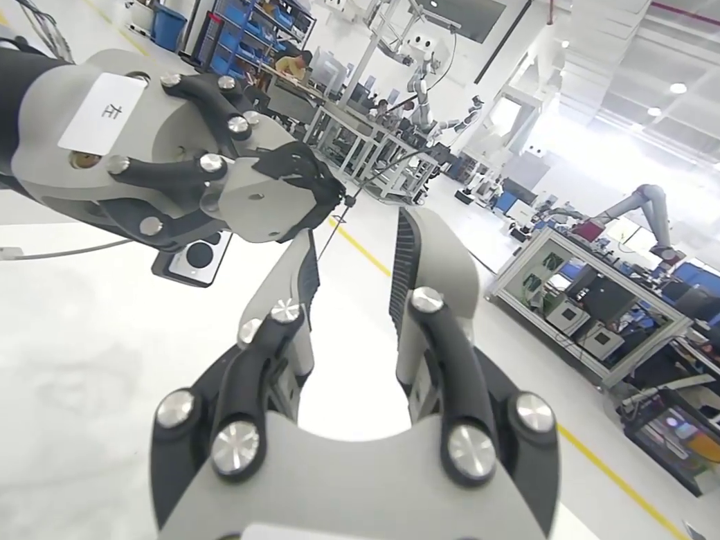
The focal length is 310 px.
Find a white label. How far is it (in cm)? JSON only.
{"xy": [98, 111], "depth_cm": 12.5}
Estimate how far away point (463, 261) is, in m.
0.097
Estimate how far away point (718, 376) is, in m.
2.205
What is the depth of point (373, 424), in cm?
40.8
